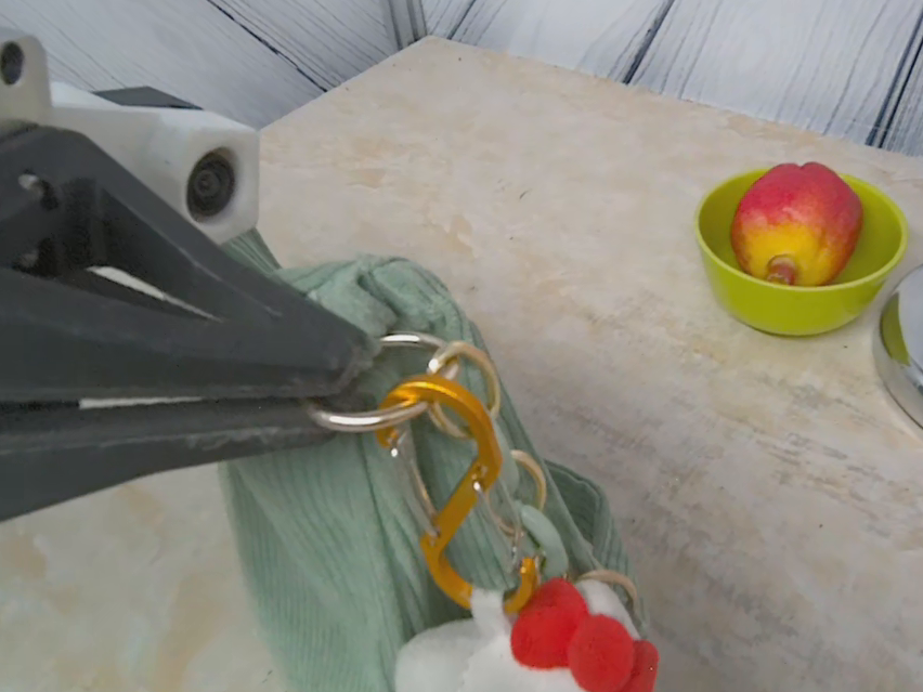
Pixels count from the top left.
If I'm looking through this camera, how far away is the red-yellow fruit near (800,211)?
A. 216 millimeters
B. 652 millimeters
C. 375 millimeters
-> C
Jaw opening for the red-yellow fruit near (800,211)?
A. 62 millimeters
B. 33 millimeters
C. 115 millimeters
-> A
